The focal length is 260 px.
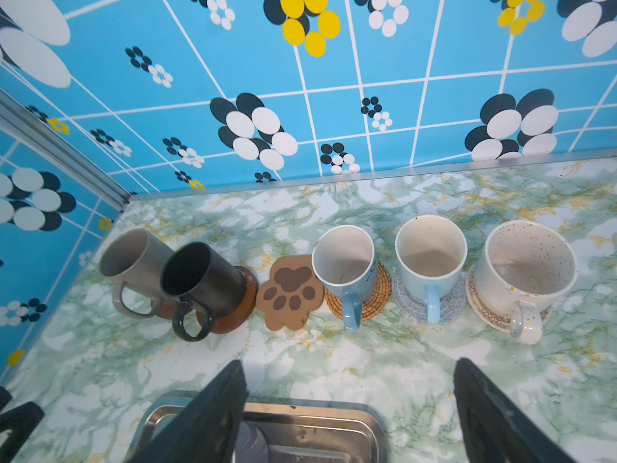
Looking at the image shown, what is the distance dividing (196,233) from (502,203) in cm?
61.0

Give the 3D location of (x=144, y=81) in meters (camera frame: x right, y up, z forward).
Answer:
(-0.293, 0.257, 0.517)

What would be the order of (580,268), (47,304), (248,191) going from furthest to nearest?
(47,304), (248,191), (580,268)

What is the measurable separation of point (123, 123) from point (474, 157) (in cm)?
73.7

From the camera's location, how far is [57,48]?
0.500m

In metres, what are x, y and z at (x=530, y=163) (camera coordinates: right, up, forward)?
(0.410, 0.118, 0.419)

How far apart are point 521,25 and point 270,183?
529 mm

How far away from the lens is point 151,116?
57.9cm

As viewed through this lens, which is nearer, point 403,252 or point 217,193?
point 403,252

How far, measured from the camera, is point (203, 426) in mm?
74

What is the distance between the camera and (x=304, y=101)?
0.475m

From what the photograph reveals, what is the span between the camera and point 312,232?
501mm

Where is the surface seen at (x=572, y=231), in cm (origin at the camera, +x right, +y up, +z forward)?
(39.9, -0.1, 33.4)

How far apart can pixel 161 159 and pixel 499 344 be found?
2.490 ft

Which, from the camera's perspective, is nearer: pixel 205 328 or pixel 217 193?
pixel 205 328

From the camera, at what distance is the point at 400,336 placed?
1.155ft

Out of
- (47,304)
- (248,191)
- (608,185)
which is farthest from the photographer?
(47,304)

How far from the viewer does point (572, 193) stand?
361mm

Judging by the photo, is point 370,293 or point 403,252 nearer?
point 403,252

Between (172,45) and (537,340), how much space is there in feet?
2.068

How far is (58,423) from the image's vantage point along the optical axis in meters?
0.475

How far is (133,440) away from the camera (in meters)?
0.406

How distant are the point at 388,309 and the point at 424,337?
0.060 m
